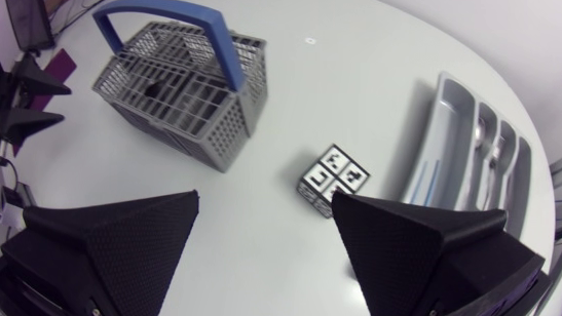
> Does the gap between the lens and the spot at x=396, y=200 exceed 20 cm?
Yes.
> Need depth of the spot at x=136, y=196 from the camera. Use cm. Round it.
31
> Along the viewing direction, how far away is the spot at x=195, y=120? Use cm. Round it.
22
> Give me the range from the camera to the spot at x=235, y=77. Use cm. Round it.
21
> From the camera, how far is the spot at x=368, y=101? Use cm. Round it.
36
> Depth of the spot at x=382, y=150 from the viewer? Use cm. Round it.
33
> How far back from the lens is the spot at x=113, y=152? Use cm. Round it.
34
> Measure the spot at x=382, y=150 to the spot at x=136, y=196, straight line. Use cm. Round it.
38
